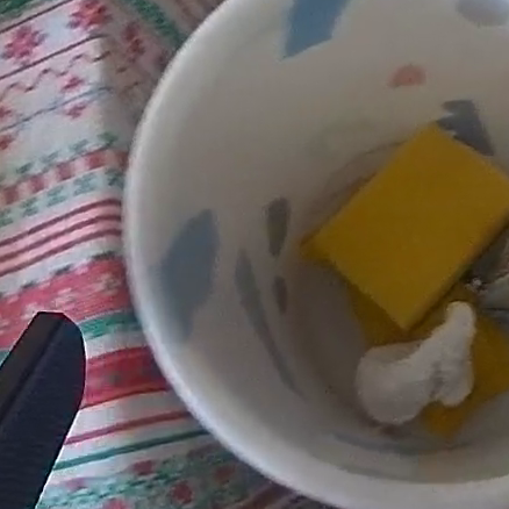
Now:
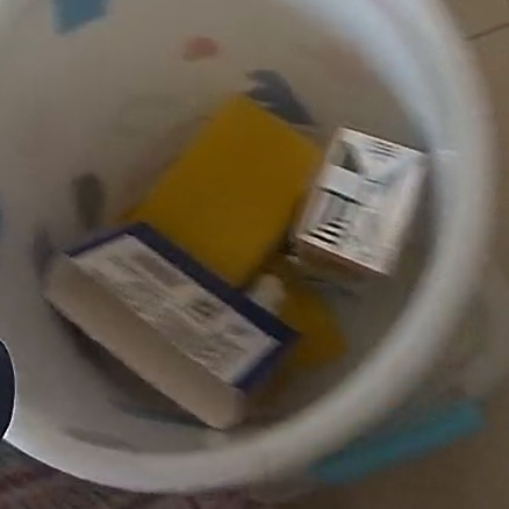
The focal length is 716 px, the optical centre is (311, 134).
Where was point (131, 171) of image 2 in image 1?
[314, 196]
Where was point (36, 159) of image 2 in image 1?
[246, 185]
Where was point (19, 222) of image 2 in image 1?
[229, 248]
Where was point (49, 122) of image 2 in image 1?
[260, 147]
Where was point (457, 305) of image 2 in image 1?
out of view
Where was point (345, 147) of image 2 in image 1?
out of view
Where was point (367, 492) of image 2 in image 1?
out of view
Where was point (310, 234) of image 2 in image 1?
out of view
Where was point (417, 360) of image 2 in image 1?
out of view
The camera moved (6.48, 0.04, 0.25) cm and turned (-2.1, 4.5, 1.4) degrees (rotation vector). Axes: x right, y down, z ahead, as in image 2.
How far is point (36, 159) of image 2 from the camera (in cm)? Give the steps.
Match in image 1: (246, 185)
Lens distortion: too large to triangulate
Estimated depth: about 27.8 cm
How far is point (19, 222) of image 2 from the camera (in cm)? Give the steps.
Match in image 1: (229, 248)
Lens distortion: too large to triangulate
Estimated depth: about 26.7 cm
